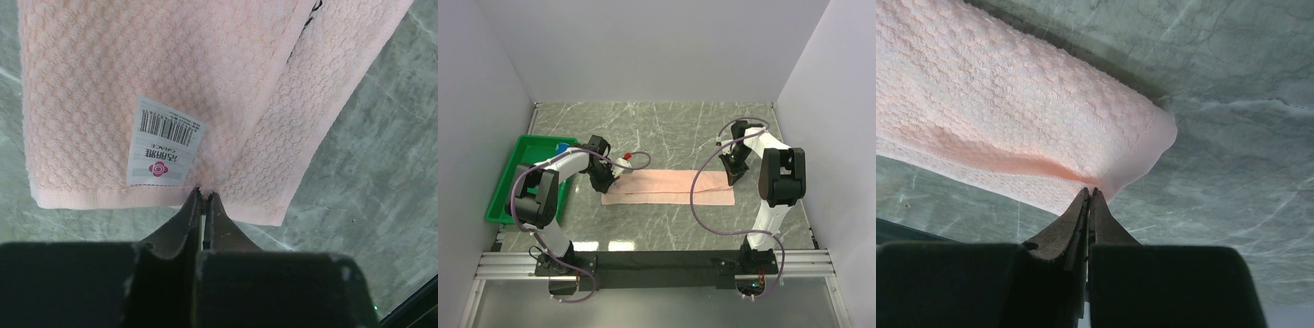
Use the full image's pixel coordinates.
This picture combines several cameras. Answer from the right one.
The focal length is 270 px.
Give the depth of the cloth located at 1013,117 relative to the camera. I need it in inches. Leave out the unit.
5.5

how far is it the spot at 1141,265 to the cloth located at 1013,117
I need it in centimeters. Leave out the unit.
12.3

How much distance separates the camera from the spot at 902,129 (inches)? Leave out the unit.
6.4

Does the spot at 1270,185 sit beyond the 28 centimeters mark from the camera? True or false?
False

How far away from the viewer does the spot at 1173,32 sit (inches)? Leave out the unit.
3.8

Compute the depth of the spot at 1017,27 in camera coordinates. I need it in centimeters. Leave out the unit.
10.4

